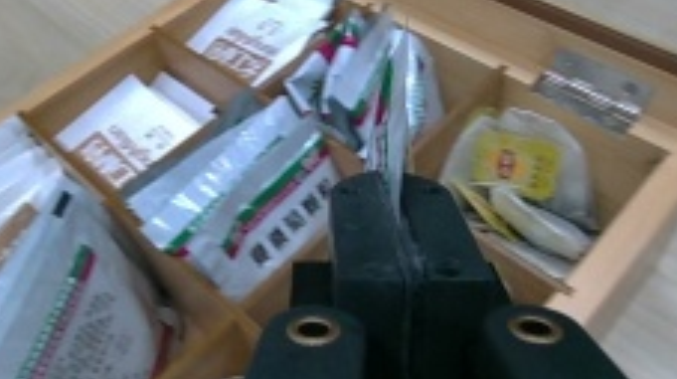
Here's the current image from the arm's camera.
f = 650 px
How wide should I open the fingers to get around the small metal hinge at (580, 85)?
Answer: about 0.8 inches
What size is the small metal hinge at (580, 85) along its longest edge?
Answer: about 1.4 inches
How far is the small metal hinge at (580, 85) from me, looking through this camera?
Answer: about 9.6 inches
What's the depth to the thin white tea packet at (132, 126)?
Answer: about 11.2 inches
